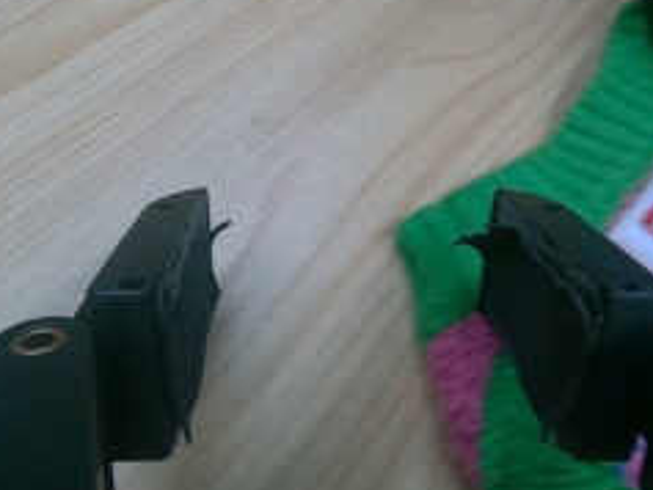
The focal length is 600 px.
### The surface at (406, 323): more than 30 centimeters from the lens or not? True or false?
False

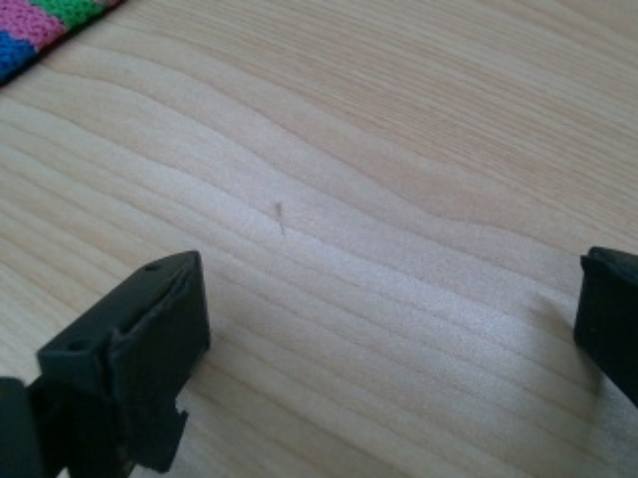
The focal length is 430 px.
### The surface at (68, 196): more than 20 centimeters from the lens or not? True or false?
False

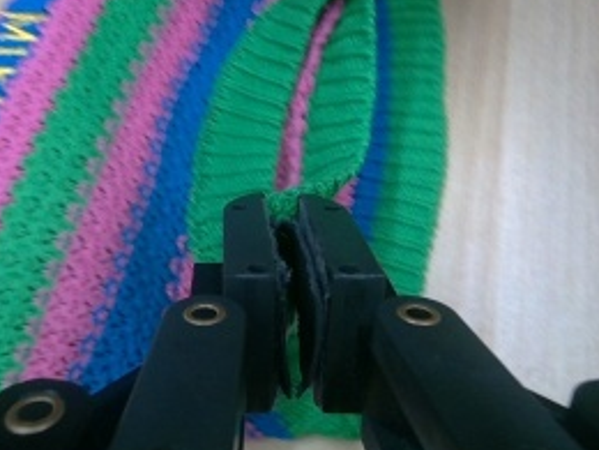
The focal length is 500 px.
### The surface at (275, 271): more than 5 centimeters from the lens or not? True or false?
True

